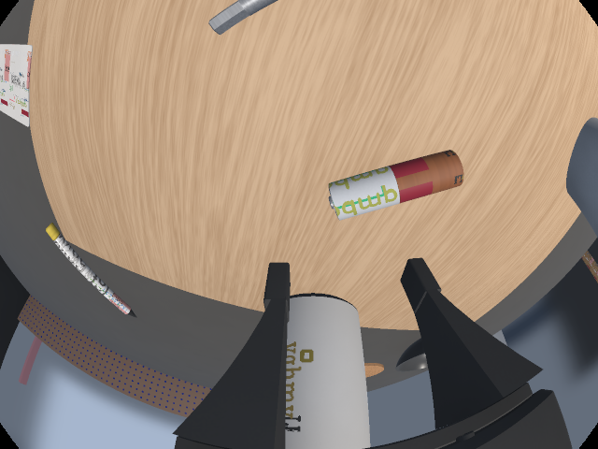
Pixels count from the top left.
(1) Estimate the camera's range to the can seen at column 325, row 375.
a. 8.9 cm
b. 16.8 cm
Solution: a
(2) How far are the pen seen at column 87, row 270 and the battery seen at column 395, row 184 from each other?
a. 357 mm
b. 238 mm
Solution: b
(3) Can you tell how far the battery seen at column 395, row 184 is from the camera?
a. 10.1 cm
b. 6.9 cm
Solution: b
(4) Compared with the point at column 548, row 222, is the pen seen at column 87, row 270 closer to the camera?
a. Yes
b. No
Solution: b
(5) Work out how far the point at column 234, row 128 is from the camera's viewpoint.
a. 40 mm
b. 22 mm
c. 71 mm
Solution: c
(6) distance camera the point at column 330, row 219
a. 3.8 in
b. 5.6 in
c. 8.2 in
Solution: a
